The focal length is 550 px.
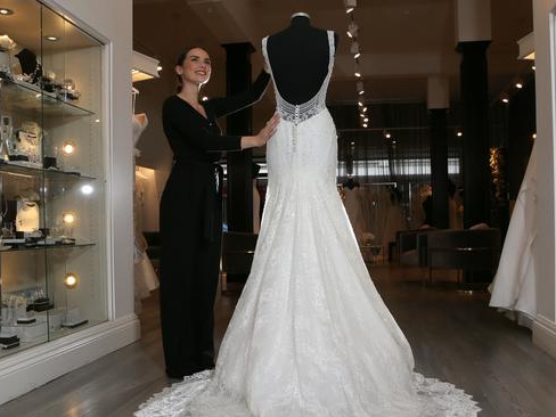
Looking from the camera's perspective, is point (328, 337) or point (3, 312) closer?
point (328, 337)

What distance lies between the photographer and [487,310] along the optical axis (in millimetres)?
5249

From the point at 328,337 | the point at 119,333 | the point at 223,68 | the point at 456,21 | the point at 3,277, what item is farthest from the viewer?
the point at 223,68

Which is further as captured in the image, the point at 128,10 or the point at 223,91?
the point at 223,91

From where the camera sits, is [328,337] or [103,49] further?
[103,49]

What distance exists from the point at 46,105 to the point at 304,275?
7.01ft

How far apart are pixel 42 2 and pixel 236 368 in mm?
2307

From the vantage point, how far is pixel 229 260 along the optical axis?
707 cm

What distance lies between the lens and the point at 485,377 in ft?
9.22

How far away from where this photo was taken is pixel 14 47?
3.13 meters

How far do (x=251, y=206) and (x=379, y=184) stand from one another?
692 cm

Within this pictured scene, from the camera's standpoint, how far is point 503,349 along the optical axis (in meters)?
3.51

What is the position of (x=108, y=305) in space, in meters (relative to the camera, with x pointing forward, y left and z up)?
(3.78, 1.14, -0.66)

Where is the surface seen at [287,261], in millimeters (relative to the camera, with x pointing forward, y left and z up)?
(2309, -42, -222)

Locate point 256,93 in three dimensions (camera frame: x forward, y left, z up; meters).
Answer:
(3.05, 0.11, 0.63)

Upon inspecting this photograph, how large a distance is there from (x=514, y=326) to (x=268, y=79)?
9.44ft

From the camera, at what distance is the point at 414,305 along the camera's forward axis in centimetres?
561

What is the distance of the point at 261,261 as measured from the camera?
2.40 meters

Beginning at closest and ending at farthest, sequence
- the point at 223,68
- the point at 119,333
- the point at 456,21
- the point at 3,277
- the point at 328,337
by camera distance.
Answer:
the point at 328,337, the point at 3,277, the point at 119,333, the point at 456,21, the point at 223,68

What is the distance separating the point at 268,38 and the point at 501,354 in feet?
7.78

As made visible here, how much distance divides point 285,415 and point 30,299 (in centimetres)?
192

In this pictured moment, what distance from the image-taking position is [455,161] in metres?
14.4

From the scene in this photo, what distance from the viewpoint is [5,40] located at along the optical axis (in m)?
3.02
